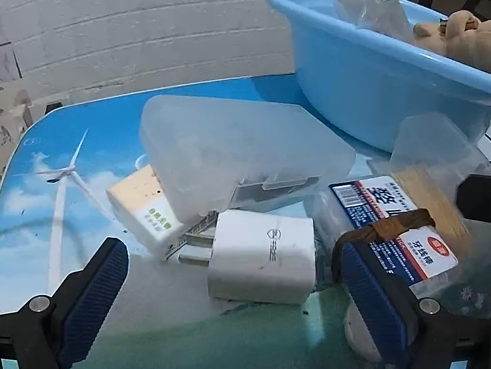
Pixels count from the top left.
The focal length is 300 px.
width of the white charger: 1.7 in
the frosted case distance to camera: 4.9 in
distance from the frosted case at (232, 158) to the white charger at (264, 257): 1.7 in
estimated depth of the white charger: 4.7 in
